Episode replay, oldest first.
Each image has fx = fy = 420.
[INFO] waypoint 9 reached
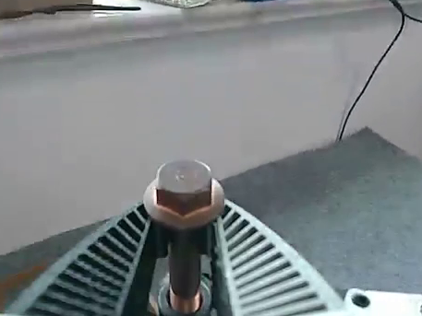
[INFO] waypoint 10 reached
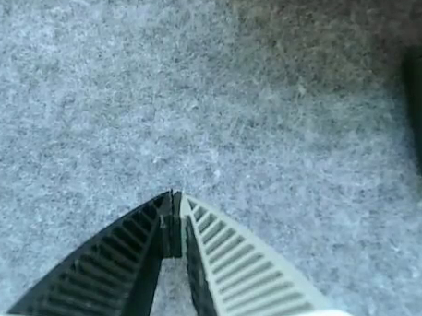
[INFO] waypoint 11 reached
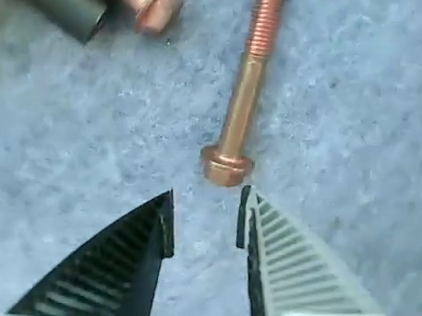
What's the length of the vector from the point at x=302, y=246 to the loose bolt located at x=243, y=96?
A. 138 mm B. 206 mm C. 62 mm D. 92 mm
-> C
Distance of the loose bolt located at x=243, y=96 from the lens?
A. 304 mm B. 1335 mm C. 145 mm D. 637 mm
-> C
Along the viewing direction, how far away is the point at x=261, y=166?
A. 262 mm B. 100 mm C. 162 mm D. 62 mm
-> C
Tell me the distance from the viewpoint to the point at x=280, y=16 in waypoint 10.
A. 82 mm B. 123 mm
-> B
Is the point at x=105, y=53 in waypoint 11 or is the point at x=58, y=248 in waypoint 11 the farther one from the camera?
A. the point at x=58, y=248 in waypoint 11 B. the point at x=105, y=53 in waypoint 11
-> A
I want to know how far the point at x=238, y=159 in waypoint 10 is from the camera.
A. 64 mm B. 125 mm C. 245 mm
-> B
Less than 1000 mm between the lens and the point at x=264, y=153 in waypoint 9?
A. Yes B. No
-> A
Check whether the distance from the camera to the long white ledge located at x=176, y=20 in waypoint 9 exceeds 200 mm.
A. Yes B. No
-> A
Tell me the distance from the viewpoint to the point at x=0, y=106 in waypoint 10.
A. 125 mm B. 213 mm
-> A
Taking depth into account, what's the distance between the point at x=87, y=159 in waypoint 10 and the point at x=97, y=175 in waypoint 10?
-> 6 mm.
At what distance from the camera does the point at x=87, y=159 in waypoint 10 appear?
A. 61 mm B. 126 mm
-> B
